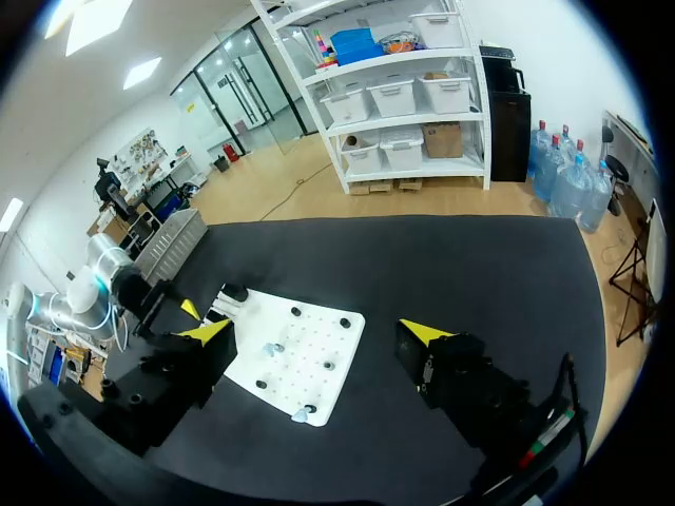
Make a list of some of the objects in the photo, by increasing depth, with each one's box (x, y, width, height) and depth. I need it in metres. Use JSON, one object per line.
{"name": "light blue plastic piece", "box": [291, 407, 19, 16], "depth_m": 0.190}
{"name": "white perforated board", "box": [212, 290, 153, 137], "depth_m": 0.275}
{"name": "grey plastic basket", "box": [135, 209, 73, 77], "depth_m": 0.517}
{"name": "white storage bin", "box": [418, 75, 52, 39], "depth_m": 0.889}
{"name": "white storage bin", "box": [367, 74, 49, 43], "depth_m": 1.072}
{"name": "white metal shelf", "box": [327, 104, 157, 32], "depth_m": 1.080}
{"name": "white storage bin", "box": [321, 82, 50, 41], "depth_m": 1.239}
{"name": "white metal shelf", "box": [345, 149, 139, 33], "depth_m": 1.290}
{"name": "cardboard box", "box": [423, 122, 40, 36], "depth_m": 1.303}
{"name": "white storage bin", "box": [380, 125, 44, 46], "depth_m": 1.338}
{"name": "white storage bin", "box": [341, 134, 43, 40], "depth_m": 1.528}
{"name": "cardboard box", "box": [399, 178, 24, 13], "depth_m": 1.548}
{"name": "cardboard box", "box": [369, 179, 24, 14], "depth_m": 1.651}
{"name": "cardboard box", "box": [350, 182, 20, 13], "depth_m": 1.758}

